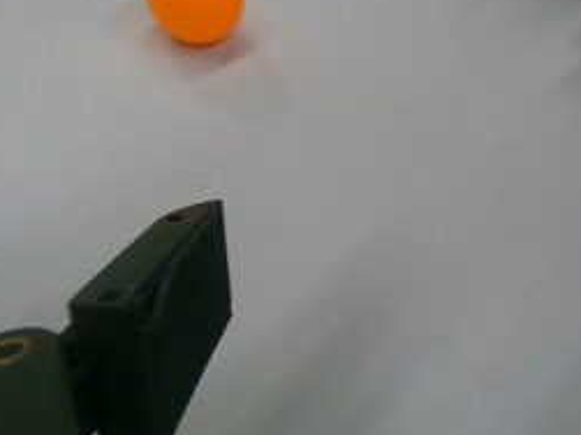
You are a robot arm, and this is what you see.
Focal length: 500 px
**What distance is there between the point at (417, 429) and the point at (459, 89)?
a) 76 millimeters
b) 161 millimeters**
b) 161 millimeters

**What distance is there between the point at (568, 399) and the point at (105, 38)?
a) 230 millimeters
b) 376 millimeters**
a) 230 millimeters

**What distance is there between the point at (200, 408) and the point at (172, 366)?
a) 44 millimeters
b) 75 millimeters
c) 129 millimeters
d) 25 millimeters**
b) 75 millimeters

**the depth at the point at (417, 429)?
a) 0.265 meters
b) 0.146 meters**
b) 0.146 meters

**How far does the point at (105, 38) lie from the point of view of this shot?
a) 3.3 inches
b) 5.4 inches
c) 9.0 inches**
c) 9.0 inches

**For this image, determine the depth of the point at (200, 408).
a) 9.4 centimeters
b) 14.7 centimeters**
b) 14.7 centimeters

